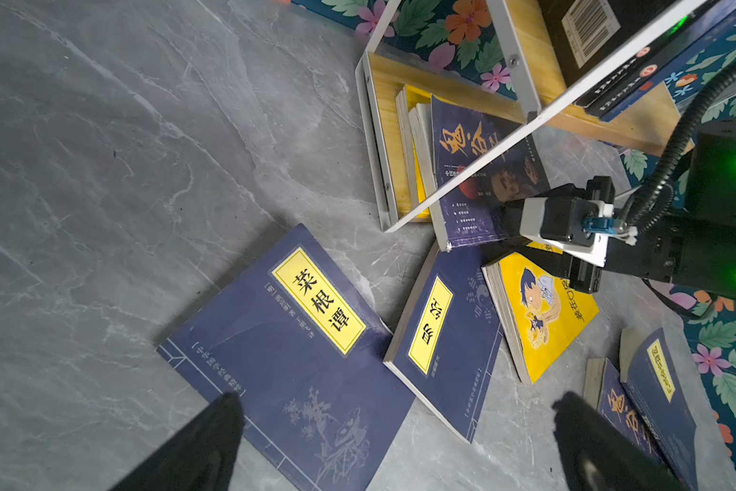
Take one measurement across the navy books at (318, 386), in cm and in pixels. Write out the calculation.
Physical span ~ 18.4 cm
Opposite edges: (227, 285), (383, 458)
Apparent span = sqrt((383 - 227)**2 + (458 - 285)**2) = 233 px
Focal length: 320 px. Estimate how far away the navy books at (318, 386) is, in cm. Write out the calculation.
Distance from the camera = focal length * physical span / apparent span = 320 * 18.4 / 233 = 25.3 cm
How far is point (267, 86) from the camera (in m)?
0.34
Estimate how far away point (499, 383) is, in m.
0.37
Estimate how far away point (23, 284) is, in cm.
20.0
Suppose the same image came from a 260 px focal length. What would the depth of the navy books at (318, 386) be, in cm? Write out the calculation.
Distance from the camera = focal length * physical span / apparent span = 260 * 18.4 / 233 = 20.5 cm
